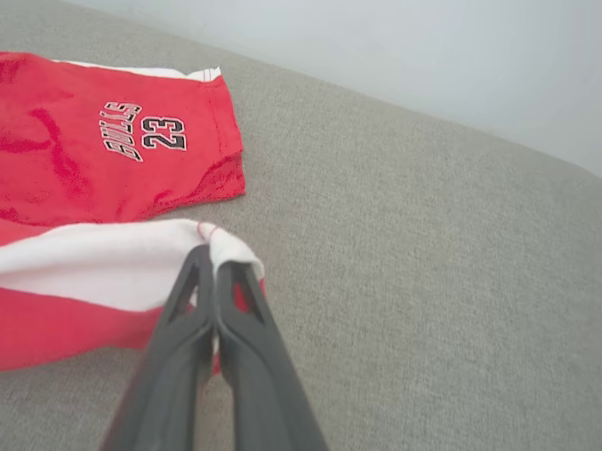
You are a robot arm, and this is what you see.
Tell me which of point (x=103, y=187) and point (x=502, y=324) sits nearer to the lens. -> Point (x=103, y=187).
Depth estimate for point (x=587, y=407), please. I need it in centimeters. -> About 28.1 centimetres.
How distant is point (x=502, y=324) from point (x=103, y=187) (centimeters)? -> About 27.0 centimetres.
Is point (x=360, y=429) nearer the camera than point (x=494, y=83) is? -> Yes.
Point (x=587, y=407) is how far from point (x=360, y=429) (centimeters)? -> About 14.9 centimetres.
